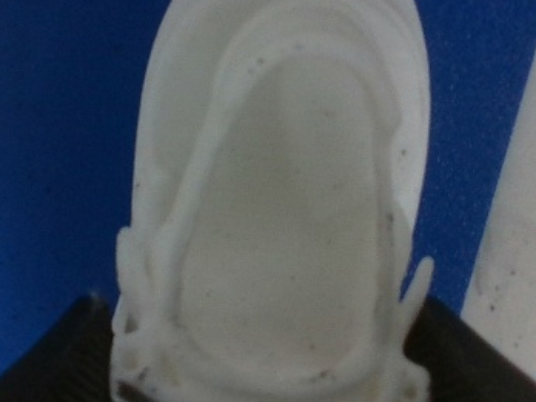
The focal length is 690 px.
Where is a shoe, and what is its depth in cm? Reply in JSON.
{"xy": [264, 370], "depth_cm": 9.9}
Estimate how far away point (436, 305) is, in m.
0.119
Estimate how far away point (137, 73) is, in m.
0.131
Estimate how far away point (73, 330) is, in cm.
10.6
